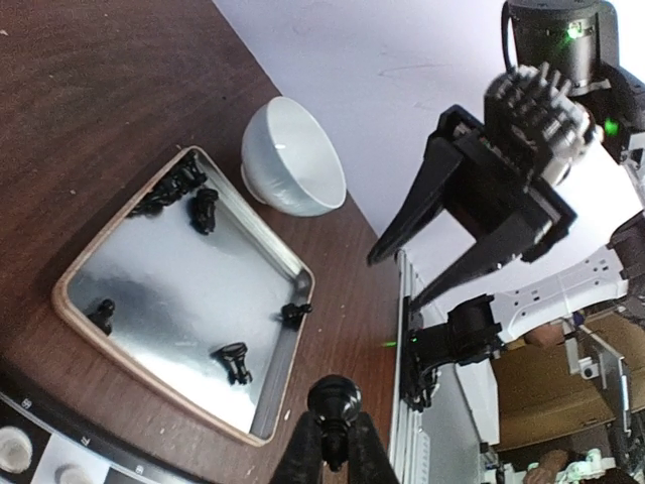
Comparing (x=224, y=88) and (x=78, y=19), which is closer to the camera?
(x=78, y=19)

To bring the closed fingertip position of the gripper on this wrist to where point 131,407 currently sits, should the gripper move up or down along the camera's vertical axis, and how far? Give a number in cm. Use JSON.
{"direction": "down", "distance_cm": 3.2}

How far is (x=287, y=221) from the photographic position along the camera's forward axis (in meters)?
0.355

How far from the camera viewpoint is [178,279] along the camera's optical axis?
21.2 cm

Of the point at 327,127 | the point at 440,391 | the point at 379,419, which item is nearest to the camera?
the point at 379,419

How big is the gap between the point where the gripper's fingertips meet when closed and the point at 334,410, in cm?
0.9

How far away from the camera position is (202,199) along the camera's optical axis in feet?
0.783

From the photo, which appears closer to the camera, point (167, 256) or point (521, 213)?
point (521, 213)

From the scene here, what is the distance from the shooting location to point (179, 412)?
17.5 centimetres

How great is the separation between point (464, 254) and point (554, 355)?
3104 millimetres

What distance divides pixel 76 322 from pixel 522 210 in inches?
9.29

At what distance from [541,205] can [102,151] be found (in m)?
0.273

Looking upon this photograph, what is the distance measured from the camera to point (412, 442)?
41.3cm

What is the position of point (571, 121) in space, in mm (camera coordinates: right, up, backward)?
(82, 44, -90)

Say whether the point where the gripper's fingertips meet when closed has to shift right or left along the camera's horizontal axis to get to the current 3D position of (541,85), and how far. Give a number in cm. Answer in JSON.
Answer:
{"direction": "right", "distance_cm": 7.2}

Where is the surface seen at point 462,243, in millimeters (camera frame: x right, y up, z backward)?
(263, 17, -649)

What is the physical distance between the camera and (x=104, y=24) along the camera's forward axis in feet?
0.667

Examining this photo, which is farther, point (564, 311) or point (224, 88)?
point (564, 311)

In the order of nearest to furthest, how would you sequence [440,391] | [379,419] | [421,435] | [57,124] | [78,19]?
[57,124] → [78,19] → [379,419] → [421,435] → [440,391]

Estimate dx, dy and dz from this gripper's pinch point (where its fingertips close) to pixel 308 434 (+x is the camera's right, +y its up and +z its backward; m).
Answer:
(-0.007, 0.006, 0.015)

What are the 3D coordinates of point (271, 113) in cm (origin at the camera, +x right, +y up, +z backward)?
(-5.4, 12.5, -28.8)

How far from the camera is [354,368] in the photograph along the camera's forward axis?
1.186 feet

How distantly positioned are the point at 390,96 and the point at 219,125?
0.936ft

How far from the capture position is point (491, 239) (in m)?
0.163

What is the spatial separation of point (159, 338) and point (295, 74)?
0.432 m

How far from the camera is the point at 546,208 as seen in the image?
162 mm

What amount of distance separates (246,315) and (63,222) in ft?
0.493
